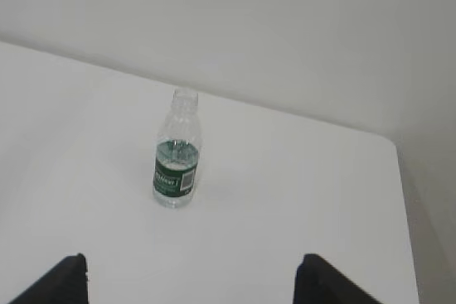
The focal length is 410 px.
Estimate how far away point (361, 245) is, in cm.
49.4
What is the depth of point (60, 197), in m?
0.492
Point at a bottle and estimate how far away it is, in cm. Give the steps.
Position in the image: (179, 140)
Edges: (169, 206), (187, 88)
Size in pixels = sqrt((187 - 169)^2 + (206 - 88)^2) = 119 px
Real size ≈ 14.3 cm
Depth = focal length * real size / size in pixels = 410 * 14.3 / 119 = 49.3 cm
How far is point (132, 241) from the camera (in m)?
0.460
